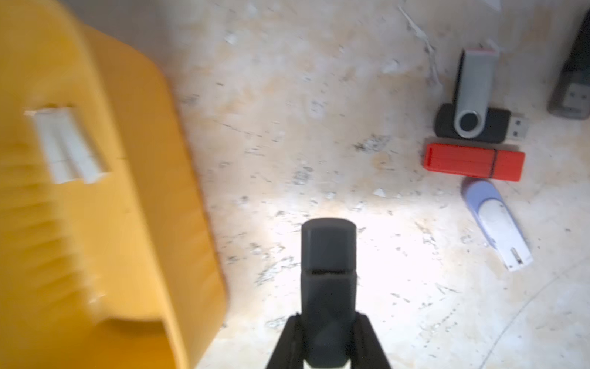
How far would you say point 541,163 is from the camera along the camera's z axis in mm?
138

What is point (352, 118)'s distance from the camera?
0.161 metres

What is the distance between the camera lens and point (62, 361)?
20.7cm

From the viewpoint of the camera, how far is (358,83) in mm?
157

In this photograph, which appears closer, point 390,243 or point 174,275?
point 174,275

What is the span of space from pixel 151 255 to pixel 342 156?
0.121m

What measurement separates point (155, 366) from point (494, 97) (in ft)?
0.963

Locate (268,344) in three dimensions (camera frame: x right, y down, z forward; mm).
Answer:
(-21, 121, 204)

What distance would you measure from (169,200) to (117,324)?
158 millimetres

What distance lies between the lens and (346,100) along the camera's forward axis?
16.1 centimetres

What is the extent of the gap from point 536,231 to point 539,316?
5.5 centimetres

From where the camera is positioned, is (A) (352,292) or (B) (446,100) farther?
(B) (446,100)

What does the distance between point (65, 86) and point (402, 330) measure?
1.006ft

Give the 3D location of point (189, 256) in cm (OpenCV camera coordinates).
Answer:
(-6.6, 4.2, 16.3)

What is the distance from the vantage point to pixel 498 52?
0.134 m

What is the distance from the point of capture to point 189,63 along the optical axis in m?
0.184

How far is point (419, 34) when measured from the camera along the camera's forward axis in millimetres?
145

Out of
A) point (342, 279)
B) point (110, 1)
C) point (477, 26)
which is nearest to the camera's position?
point (342, 279)

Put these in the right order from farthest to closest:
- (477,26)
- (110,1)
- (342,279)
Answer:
(110,1), (477,26), (342,279)

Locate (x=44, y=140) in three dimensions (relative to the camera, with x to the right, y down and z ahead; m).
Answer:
(-0.197, -0.032, 0.215)

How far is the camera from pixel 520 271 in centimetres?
14.9

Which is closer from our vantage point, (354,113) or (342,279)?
(342,279)

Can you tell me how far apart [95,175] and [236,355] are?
0.178 m
